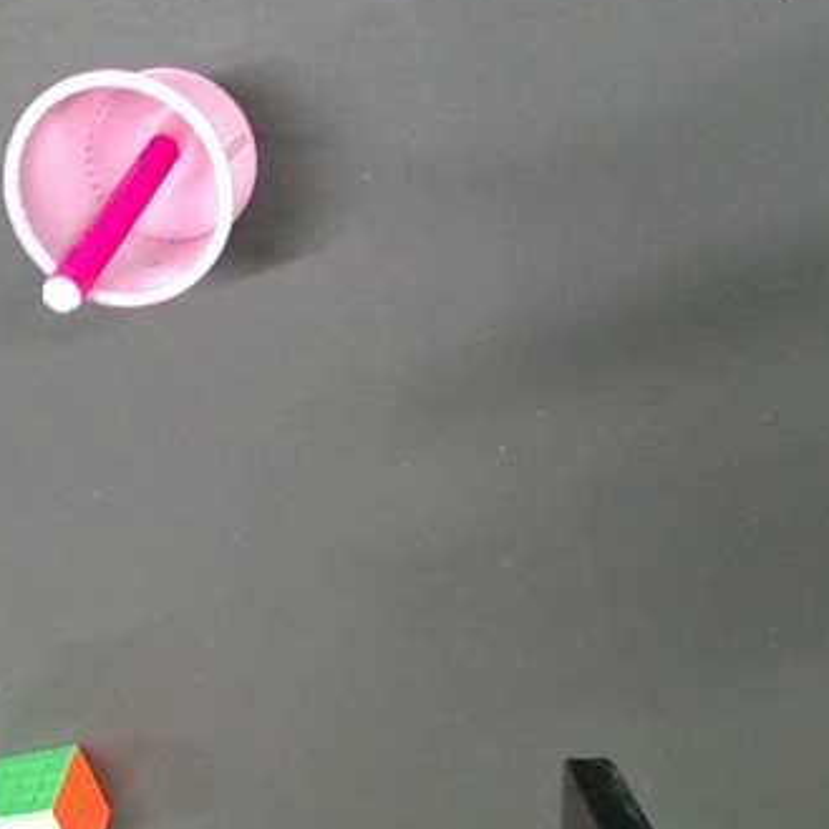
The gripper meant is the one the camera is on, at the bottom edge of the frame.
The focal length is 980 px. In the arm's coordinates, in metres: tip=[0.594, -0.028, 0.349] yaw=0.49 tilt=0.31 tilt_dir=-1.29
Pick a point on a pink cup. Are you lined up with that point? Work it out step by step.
Pink cup: pixel (202, 127)
Going straight down, the gripper lands at: (367, 311)
Gap right in the image ≈ -0.059 m
Gap up in the image ≈ 0.096 m
Image right, in the arm's axes = (cos(yaw), sin(yaw)) = (cos(0.49), sin(0.49)) = (0.882, 0.471)
Image up, in the arm's axes = (-sin(yaw), cos(yaw)) = (-0.471, 0.882)
Move = gap right * image right + gap up * image up = -0.059 * (0.882, 0.471) + 0.096 * (-0.471, 0.882) = (-0.097, 0.057) m
New position = tip + move = (0.594, -0.028) + (-0.097, 0.057) = (0.497, 0.029) m
Length of the move = sqrt((-0.097)^2 + 0.057^2) = 0.113 m
Lined up (within 0.02 m)? 0.113 >= 0.02, so no
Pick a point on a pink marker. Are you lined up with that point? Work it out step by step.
Pink marker: pixel (117, 222)
Going straight down, the gripper lands at: (367, 311)
Gap right in the image ≈ -0.096 m
Gap up in the image ≈ 0.060 m
Image right, in the arm's axes = (cos(yaw), sin(yaw)) = (cos(0.49), sin(0.49)) = (0.882, 0.471)
Image up, in the arm's axes = (-sin(yaw), cos(yaw)) = (-0.471, 0.882)
Move = gap right * image right + gap up * image up = -0.096 * (0.882, 0.471) + 0.060 * (-0.471, 0.882) = (-0.113, 0.008) m
New position = tip + move = (0.594, -0.028) + (-0.113, 0.008) = (0.481, -0.020) m
Length of the move = sqrt((-0.113)^2 + 0.008^2) = 0.113 m
Lined up (within 0.02 m)? 0.113 >= 0.02, so no
